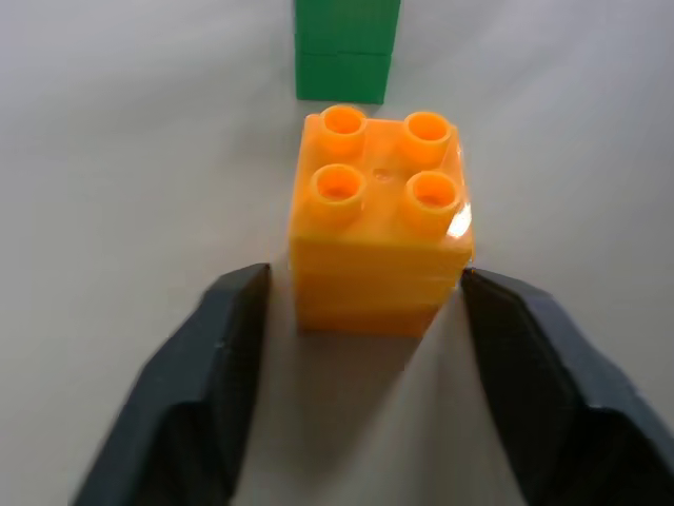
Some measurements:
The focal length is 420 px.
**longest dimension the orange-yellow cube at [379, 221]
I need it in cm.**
4.7 cm

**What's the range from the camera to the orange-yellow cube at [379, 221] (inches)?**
2.9 in

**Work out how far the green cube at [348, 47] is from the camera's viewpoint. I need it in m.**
0.127 m

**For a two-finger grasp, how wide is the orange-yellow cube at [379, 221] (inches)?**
1.3 in

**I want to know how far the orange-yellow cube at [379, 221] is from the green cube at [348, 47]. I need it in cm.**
7.8 cm

